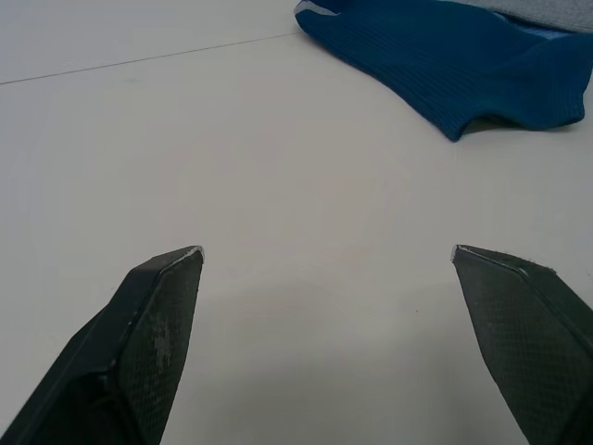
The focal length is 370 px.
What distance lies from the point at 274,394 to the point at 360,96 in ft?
0.554

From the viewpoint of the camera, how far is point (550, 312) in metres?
0.063

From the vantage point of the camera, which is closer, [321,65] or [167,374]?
[167,374]

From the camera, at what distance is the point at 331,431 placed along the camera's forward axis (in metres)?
0.086

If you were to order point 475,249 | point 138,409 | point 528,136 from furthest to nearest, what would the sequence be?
point 528,136
point 475,249
point 138,409

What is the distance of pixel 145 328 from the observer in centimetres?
6.3

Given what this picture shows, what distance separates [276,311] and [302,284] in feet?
0.048

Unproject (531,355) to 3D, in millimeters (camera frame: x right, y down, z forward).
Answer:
(44, 25, 68)

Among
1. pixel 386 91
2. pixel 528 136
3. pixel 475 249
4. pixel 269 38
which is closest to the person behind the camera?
pixel 475 249

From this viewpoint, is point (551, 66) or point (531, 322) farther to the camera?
point (551, 66)

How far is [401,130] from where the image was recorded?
0.185 m

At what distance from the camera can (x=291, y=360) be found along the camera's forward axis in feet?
0.334

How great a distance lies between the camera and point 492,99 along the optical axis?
19.1cm

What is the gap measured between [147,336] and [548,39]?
0.857 ft

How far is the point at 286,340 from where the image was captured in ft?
0.351

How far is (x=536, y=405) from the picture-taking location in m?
0.067

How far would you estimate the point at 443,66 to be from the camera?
0.705 ft

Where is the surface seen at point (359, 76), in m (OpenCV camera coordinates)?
(0.038, -0.087, 0.224)

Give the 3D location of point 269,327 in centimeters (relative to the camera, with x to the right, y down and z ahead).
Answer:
(-0.8, 3.2, 11.0)

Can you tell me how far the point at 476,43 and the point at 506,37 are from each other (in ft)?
0.055

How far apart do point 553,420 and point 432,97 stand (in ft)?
0.565

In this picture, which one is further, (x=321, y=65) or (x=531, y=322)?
(x=321, y=65)

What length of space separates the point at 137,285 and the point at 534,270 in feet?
0.255
